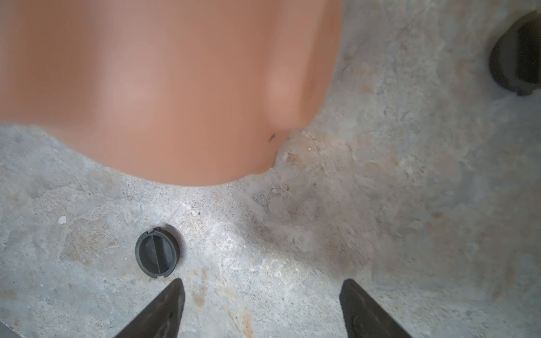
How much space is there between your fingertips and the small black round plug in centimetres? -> The small black round plug is located 9.6 centimetres from the end effector's fingertips.
